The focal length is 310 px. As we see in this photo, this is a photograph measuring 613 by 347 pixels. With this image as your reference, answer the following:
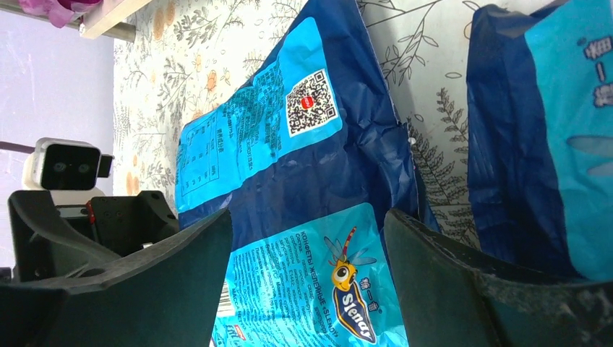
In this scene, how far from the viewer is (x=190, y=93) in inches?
12.94

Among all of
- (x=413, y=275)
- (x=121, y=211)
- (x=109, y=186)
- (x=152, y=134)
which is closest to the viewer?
(x=413, y=275)

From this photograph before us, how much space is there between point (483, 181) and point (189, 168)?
0.192 meters

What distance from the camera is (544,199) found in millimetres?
78

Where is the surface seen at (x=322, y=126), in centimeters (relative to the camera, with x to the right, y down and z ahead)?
(0.6, -2.4, 15.0)

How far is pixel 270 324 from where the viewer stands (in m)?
0.164

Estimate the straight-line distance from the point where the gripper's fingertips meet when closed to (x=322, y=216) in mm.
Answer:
7

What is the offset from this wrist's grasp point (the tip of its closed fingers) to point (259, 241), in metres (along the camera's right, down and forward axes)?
(-0.027, 0.017, 0.021)

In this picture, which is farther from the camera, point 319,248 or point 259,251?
point 259,251

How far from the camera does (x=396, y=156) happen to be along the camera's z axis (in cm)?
13.1

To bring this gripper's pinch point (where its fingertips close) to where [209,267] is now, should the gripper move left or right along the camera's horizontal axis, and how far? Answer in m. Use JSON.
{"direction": "left", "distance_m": 0.036}

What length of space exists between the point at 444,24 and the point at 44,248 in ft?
0.908

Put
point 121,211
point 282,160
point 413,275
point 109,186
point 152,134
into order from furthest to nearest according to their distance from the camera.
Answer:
1. point 109,186
2. point 152,134
3. point 121,211
4. point 282,160
5. point 413,275

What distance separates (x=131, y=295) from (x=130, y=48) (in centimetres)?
54.0

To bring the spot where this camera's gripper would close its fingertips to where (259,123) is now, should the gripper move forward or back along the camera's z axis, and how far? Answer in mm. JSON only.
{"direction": "forward", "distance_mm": 34}

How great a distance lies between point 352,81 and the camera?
5.72 inches

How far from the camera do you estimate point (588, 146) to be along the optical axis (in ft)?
0.221

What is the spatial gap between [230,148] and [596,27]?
0.572ft

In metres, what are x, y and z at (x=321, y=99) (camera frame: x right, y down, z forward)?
(0.006, -0.038, 0.153)

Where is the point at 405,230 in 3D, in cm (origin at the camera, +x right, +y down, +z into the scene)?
(3.6, 2.0, 11.8)

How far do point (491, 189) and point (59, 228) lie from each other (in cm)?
25.1

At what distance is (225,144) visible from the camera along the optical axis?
7.96 inches

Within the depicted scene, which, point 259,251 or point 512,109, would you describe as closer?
point 512,109

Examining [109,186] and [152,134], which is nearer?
[152,134]

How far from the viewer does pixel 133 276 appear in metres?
0.071

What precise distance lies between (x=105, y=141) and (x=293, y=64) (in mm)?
601

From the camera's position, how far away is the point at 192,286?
100 millimetres
